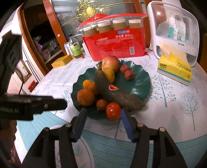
Q1. Point (70, 44) and point (39, 108): which of them is farther from the lens?
A1. point (70, 44)

Q2. Judging from the image, how far is point (70, 44) from point (158, 83)? In cm, please. Roughly is fine.
A2. 58 centimetres

Q3. Looking at this photo, is point (135, 122) farther from the camera than point (167, 80)? Answer yes or no.
A3. no

